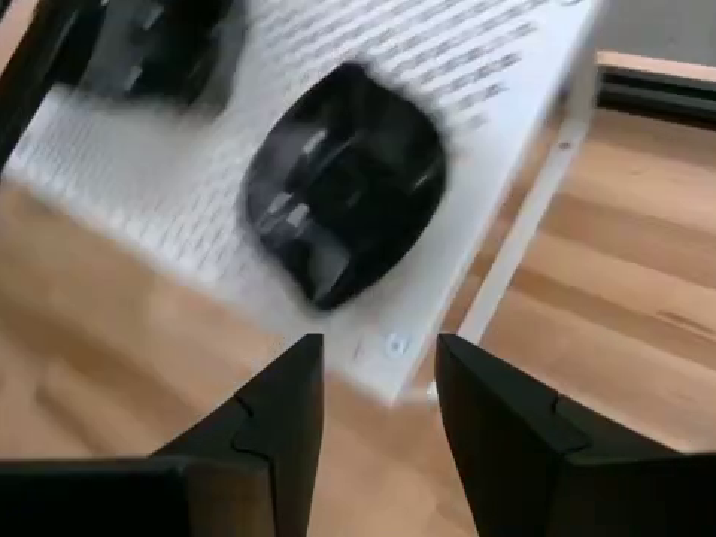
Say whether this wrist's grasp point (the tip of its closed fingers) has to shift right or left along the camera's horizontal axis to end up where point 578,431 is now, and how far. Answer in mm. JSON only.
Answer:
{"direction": "right", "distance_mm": 22}

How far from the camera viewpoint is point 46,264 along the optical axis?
19.54 inches

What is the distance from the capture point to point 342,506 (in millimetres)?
325

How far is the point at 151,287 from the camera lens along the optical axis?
0.436m

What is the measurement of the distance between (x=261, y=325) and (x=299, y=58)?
145mm

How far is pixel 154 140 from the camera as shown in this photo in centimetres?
28.4

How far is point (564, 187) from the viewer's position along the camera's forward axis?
0.329m

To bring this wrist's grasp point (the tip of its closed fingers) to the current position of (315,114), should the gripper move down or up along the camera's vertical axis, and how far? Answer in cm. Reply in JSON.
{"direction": "up", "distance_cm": 8.5}

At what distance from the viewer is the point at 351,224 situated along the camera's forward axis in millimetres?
194

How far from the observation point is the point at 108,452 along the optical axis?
404mm

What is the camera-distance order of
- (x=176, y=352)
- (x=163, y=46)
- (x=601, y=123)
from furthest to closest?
(x=176, y=352)
(x=601, y=123)
(x=163, y=46)

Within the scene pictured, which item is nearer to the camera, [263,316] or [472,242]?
[472,242]

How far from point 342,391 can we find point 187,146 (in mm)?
193

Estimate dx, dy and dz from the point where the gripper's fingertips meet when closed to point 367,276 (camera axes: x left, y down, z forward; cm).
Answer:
(0.3, -1.6, 7.6)

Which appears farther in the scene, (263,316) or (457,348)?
(263,316)

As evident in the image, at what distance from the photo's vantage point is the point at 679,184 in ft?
1.003

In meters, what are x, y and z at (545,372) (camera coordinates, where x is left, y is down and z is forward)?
(-0.115, 0.064, 0.304)

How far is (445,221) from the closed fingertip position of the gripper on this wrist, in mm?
108

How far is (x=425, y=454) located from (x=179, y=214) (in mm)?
213

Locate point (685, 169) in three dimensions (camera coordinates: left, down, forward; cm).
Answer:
(-20.3, -6.1, 30.7)

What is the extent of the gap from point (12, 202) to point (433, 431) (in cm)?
53.5

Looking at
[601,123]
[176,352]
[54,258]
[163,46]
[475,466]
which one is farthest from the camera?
[54,258]

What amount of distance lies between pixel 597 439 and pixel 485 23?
21.4 centimetres

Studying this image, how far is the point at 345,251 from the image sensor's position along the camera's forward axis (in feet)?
0.627

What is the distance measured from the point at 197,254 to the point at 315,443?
180 mm

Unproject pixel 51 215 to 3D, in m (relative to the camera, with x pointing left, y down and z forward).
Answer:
(0.334, -0.058, 0.514)

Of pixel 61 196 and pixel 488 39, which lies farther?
pixel 61 196
